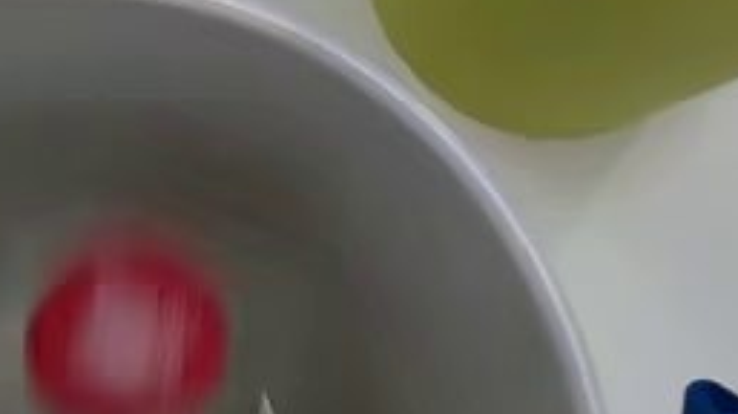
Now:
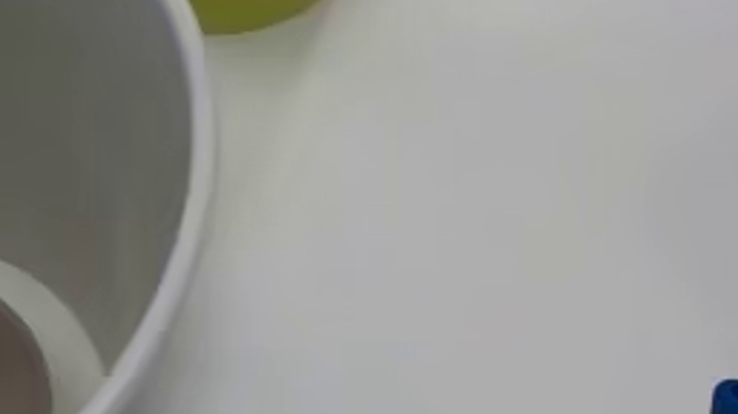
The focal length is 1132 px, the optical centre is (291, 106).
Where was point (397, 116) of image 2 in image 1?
[658, 279]
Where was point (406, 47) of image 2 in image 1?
[694, 199]
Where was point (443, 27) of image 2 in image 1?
out of view
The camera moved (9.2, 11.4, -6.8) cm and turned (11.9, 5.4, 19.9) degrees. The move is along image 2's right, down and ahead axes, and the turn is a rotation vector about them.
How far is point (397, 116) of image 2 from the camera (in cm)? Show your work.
Same point in image 1: (658, 279)
Lens distortion: small
Without the rotation = (658, 279) rotated by (-11.9, -5.4, -19.9) degrees = (636, 395)
Parallax in y = 395 - 116 = 279 px
Pixels from centre = 395 - 106 = 289 px
Depth = (focal length × move down - pixels from centre × move ahead) / parallax = (1132 × 11.4 - 289 × (-6.8)) / 279 = (12904.8 - (-1965.2)) / 279 = 14870 / 279 = 53.3 cm
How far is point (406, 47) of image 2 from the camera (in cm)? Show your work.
Same point in image 1: (694, 199)
Lens distortion: small
Without the rotation = (694, 199) rotated by (-11.9, -5.4, -19.9) degrees = (636, 305)
Parallax in y = 305 - 47 = 258 px
Pixels from centre = 305 - 106 = 199 px
Depth = (focal length × move down - pixels from centre × move ahead) / parallax = (1132 × 11.4 - 199 × (-6.8)) / 258 = (12904.8 - (-1353.2)) / 258 = 14258 / 258 = 55.3 cm
